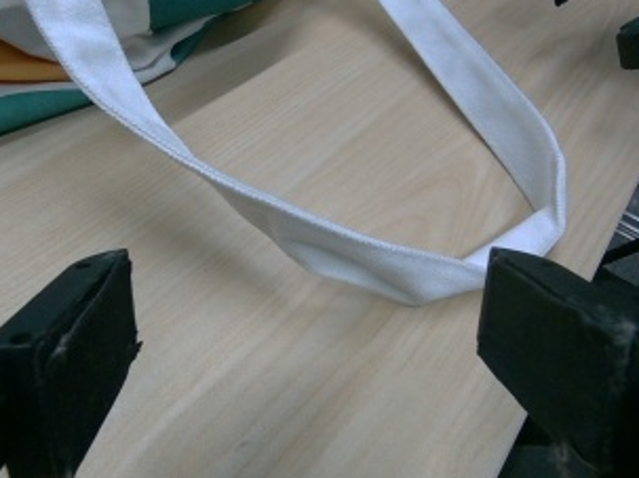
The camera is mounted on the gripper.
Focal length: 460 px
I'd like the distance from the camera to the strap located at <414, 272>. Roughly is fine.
about 16 centimeters
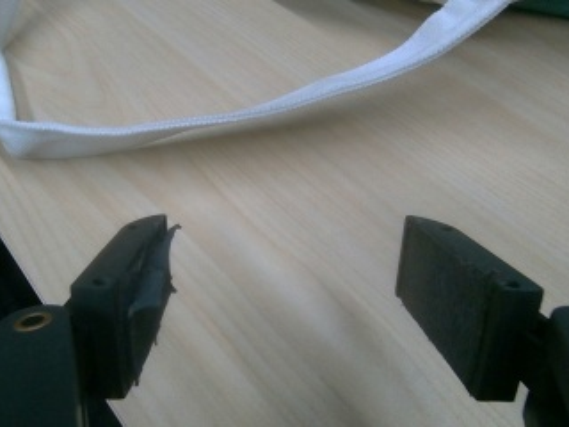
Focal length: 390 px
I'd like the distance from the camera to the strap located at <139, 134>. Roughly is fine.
about 16 centimeters
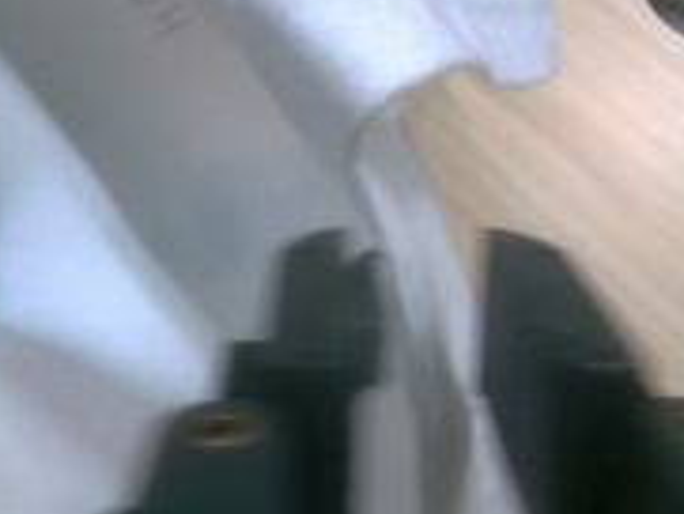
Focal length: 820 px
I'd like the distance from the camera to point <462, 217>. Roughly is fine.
about 26 centimeters
